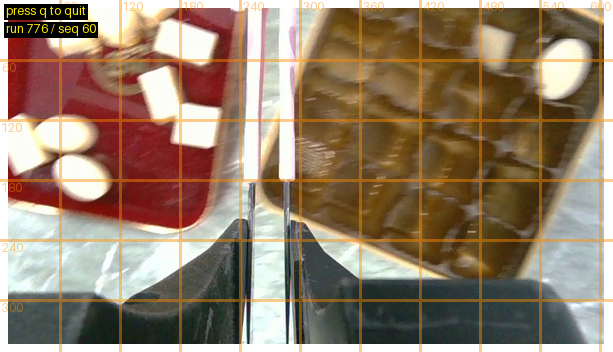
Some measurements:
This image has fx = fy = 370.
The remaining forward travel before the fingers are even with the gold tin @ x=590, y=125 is nine centimetres.
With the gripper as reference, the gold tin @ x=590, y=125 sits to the right.
